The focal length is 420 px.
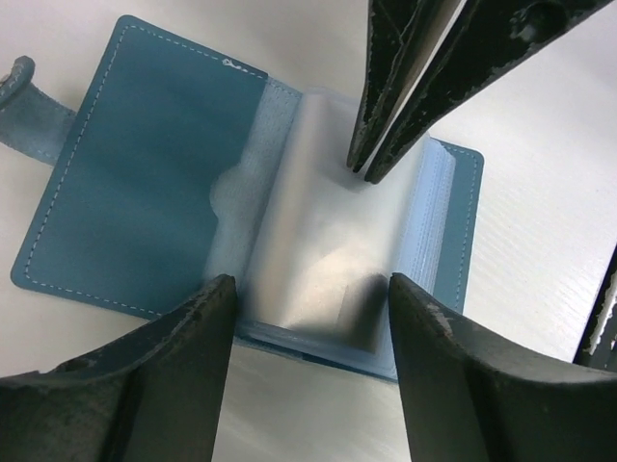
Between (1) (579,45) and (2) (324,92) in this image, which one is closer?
(2) (324,92)

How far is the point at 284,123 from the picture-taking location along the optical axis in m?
0.171

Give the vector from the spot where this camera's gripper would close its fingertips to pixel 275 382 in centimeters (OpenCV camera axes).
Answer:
(-1.3, 3.6, 0.1)

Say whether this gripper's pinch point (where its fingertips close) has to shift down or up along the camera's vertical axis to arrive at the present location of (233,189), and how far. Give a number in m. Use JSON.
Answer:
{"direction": "up", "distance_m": 0.035}

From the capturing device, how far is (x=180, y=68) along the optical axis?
0.546 ft

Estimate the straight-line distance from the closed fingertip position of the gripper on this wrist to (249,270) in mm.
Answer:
23

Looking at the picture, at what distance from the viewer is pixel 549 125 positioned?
202mm

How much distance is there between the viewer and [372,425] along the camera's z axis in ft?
0.502

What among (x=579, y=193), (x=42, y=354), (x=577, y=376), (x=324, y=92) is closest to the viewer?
(x=577, y=376)

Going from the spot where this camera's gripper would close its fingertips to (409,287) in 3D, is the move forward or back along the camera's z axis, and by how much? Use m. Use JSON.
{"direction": "back", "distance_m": 0.023}

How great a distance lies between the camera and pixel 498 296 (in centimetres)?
17.5

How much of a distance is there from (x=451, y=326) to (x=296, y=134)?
0.310 feet

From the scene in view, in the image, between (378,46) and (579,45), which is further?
(579,45)

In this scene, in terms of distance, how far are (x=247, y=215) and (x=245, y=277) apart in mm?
25

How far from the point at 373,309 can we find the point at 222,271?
0.056 meters

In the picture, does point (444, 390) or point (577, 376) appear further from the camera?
point (444, 390)

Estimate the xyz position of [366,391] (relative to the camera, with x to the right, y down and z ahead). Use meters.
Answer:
(0.022, 0.060, 0.155)

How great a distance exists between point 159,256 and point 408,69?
0.338ft

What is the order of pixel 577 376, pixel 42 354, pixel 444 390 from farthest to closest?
pixel 42 354, pixel 444 390, pixel 577 376

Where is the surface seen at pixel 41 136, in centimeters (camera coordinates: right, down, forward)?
(-9.2, -3.3, 14.5)

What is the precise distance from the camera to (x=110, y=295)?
0.471ft

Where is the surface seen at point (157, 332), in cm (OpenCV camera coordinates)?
(-3.4, 2.3, 9.3)

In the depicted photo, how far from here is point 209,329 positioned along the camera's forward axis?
0.109m

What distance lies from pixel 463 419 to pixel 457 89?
0.071 m

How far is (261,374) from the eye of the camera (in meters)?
0.150

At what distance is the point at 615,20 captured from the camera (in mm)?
228

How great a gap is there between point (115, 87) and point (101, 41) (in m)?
0.025
